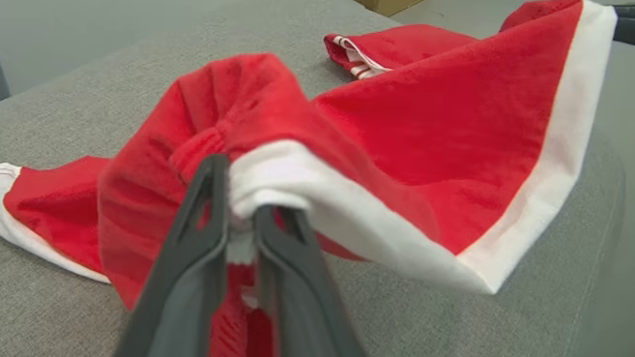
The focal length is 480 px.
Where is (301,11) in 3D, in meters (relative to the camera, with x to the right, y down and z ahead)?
(-0.021, -0.216, 0.603)

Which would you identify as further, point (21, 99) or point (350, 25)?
point (350, 25)

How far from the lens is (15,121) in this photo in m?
0.358

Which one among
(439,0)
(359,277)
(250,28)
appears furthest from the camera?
(439,0)

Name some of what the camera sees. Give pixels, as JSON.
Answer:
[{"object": "garment", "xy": [438, 133]}]

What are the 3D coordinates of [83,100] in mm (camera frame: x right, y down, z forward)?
(-210, -70, 393)

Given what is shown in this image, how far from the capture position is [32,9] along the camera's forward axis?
0.605 m

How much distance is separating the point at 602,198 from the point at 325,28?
1.091 feet

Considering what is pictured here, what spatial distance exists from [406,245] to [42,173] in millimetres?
281

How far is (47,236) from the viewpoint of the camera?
27.9cm

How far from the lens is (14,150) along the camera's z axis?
13.20 inches

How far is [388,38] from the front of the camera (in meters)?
0.524

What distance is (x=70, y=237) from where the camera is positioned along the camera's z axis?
28.3cm

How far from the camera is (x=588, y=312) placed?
0.395 m

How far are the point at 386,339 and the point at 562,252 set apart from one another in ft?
0.624

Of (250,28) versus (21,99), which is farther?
(250,28)

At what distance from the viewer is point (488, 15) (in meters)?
1.578

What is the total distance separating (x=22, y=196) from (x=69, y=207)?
0.036m
